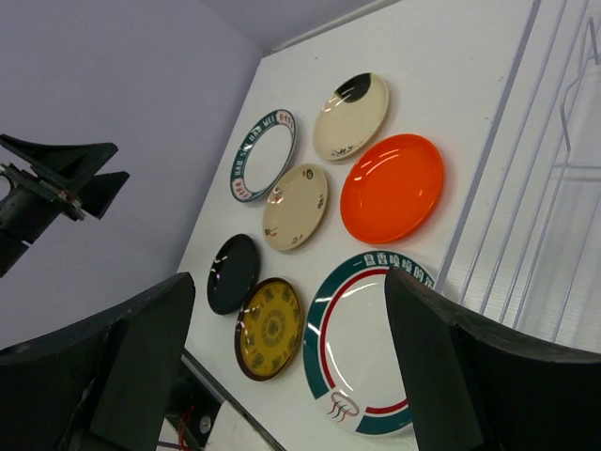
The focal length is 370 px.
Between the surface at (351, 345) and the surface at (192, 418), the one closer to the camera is the surface at (351, 345).
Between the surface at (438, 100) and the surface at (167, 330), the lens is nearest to the surface at (167, 330).
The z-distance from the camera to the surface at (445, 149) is 45 cm.
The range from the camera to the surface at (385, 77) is 57 cm.
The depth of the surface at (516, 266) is 34 cm.
